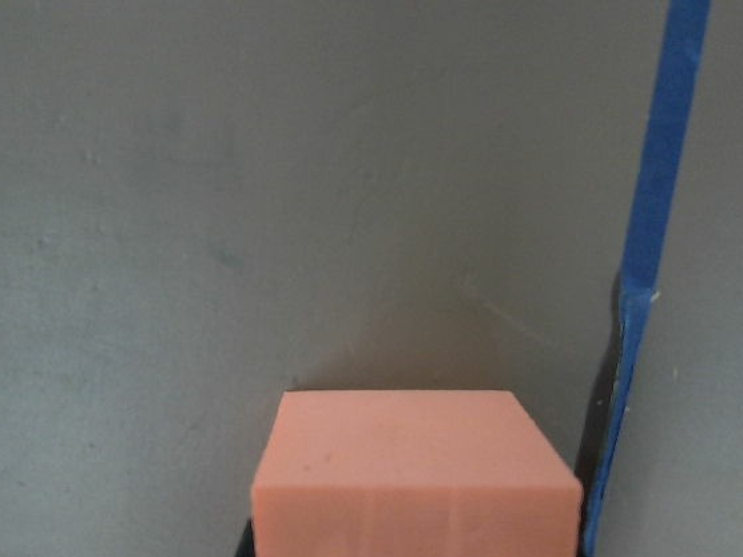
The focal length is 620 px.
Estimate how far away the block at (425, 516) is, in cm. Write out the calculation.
Physical span ≈ 5.9 cm
Endpoints: (253, 516), (577, 516)
Span in the image = 577 − 253 = 324 px
Distance = focal length × physical span ÷ span in the image = 620 × 5.9 ÷ 324 = 11.3 cm
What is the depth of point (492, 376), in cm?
16.9
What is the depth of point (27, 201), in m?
0.162
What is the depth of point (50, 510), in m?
0.180
